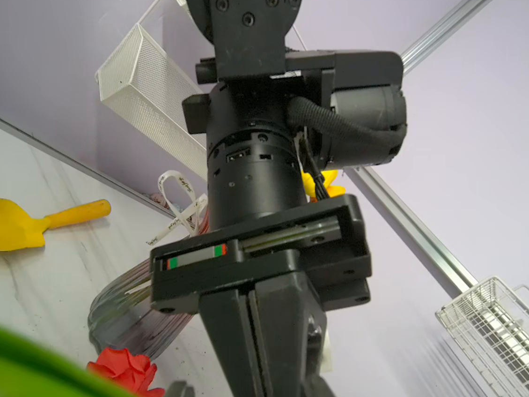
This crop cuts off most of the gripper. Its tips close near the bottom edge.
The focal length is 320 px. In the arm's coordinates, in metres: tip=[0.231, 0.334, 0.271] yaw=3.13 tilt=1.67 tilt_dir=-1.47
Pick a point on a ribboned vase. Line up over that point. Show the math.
Ribboned vase: at (122, 316)
Going straight down, the gripper lands: below the picture
Offset right in the picture ≈ 0.001 m
Offset up in the picture ≈ 0.219 m
Picture right, in the arm's axes = (cos(yaw), sin(yaw)) = (cos(3.13), sin(3.13)) = (-1.000, 0.012)
Picture up, in the arm's axes = (-sin(yaw), cos(yaw)) = (-0.012, -1.000)
Move = offset right × picture right + offset up × picture up = 0.001 × (-1.000, 0.012) + 0.219 × (-0.012, -1.000) = (-0.004, -0.219) m
New position = tip + move = (0.231, 0.334) + (-0.004, -0.219) = (0.227, 0.115) m
Length of the move = √((-0.004)² + (-0.219)²) = 0.219 m
Lined up to begin with (within 0.02 m)? 0.219 ≥ 0.02, so no
